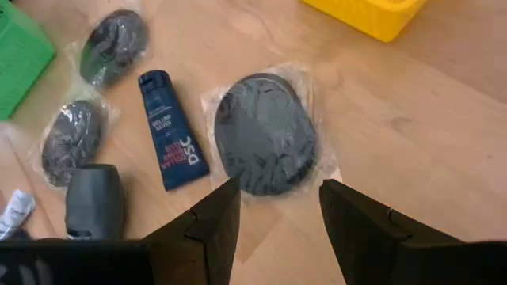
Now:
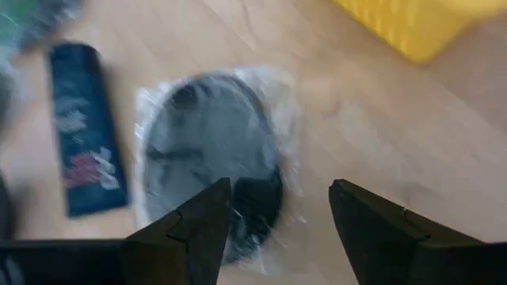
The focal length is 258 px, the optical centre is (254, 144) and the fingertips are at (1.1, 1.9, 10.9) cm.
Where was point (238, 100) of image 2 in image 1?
[275, 88]
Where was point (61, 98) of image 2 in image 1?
[151, 107]
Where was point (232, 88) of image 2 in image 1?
[269, 81]
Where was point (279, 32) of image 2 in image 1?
[293, 39]
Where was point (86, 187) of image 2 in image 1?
[178, 166]
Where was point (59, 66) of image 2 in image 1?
[147, 87]
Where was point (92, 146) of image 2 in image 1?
[178, 136]
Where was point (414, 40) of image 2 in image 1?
[382, 31]
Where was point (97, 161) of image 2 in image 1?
[183, 146]
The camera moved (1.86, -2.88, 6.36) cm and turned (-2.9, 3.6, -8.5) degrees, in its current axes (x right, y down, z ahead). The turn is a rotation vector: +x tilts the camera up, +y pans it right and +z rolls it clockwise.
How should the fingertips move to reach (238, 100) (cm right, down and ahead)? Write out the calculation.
In image 1: (275, 88)
Lens distortion: small
With the camera's turn undone = (275, 88) rotated by (2.9, -3.6, 8.5) degrees = (268, 77)
Disparity in x = 268 − 238 = 30 px
Pixels from centre = 268 − 254 = 14 px
Depth = (focal length × move right − pixels from centre × move ahead) / disparity = (258 × 1.86 − 14 × 6.36) / 30 = (479.88 − 89.04) / 30 = 390.84 / 30 = 13.0 cm
Right of the camera = (x − centre x) × depth / focal length = (238 − 254) × 13.0 / 258 = -0.8 cm
Down from the camera = (y − centre y) × depth / focal length = (100 − 144) × 13.0 / 258 = -2.2 cm
From the fingertips = (right, down, depth) − fingertips = (-0.8, -2.2, 13.0) − (1.1, 1.9, 10.9) = (-1.9, -4.1, 2.1) cm
Would closing now pinch that exact spot? no
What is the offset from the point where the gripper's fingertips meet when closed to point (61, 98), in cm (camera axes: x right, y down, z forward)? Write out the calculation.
In image 1: (151, 107)
Lens distortion: small
With the camera's turn undone = (151, 107) rotated by (2.9, -3.6, 8.5) degrees = (138, 76)
Disparity in x = 138 − 61 = 77 px
Pixels from centre = 138 − 254 = -116 px
Depth = (focal length × move right − pixels from centre × move ahead) / disparity = (258 × 1.86 − (-116) × 6.36) / 77 = (479.88 − (-737.76)) / 77 = 1217.64 / 77 = 15.8 cm
Right of the camera ≈ -12.0 cm
Down from the camera ≈ -2.9 cm
From the fingertips = (right, down, depth) − fingertips = (-12.0, -2.9, 15.8) − (1.1, 1.9, 10.9) = (-13.1, -4.8, 4.9) cm
Would closing now pinch that exact spot? no
